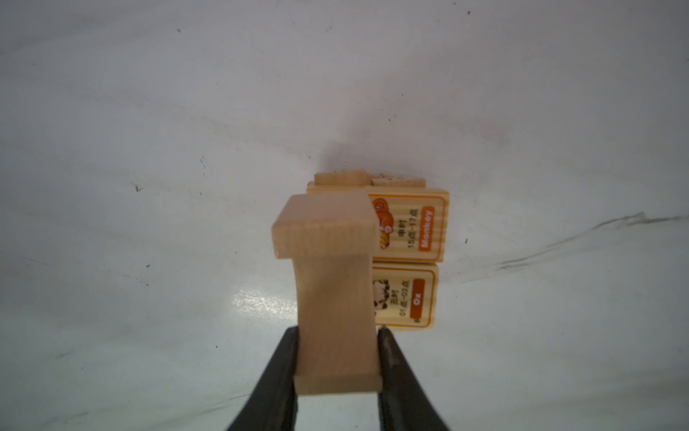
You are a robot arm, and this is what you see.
Question: Estimate the camera's range to the spot at x=372, y=111. Tell me briefly.
Answer: 14.9 cm.

Question: is the spot at x=216, y=297 closer than 30 cm to the camera
(Y/N)
Answer: Y.

Question: How much distance separates the camera from the spot at x=186, y=65? Tell me briefly.
Answer: Somewhere near 14.8 cm.

Question: The spot at x=412, y=291 is it farther from camera than the spot at x=277, y=76? (Y/N)
Answer: N.

